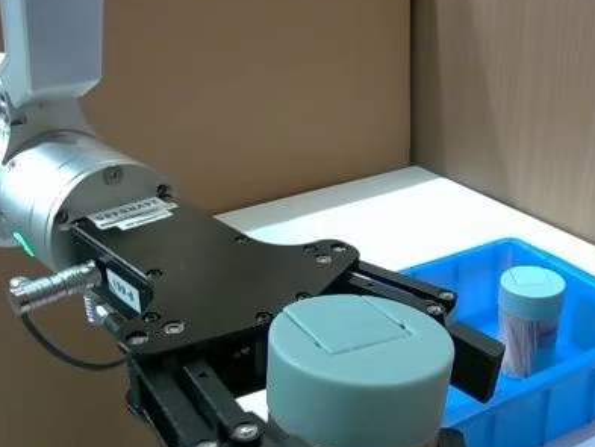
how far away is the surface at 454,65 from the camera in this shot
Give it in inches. 32.8
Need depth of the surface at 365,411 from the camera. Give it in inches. 5.0
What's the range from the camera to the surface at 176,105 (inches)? 30.2
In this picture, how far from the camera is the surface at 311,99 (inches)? 33.5
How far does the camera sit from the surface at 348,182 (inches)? 36.6
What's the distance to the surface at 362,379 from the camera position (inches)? 5.0
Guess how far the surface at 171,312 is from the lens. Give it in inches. 6.6
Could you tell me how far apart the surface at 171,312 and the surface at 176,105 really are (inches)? 25.0
